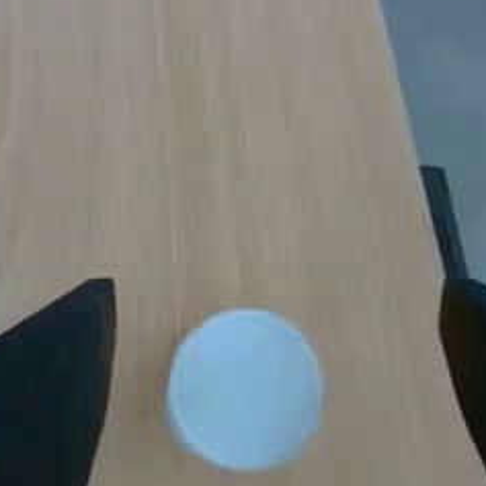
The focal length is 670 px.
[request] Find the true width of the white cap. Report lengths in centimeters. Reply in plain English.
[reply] It measures about 2.8 centimetres.
